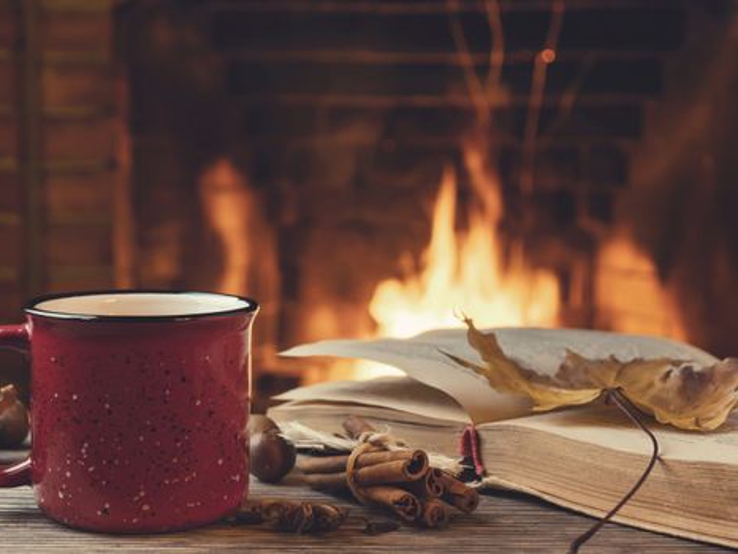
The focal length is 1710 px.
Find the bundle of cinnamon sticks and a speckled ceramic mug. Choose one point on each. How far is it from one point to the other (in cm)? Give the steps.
Bundle of cinnamon sticks: at (390, 480), depth ~ 65.7 cm
Speckled ceramic mug: at (124, 409), depth ~ 62.9 cm
Difference across the image ~ 10.4 cm
Depth difference = 65.7 - 62.9 = 2.8 cm
Total distance = sqrt(difference across the image**2 + depth difference**2) = sqrt(10.4**2 + 2.8**2) = 10.8 cm
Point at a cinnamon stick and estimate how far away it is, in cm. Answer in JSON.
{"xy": [344, 459], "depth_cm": 69.0}
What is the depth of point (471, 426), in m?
0.709
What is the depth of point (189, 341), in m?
0.635
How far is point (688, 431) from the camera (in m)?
0.684
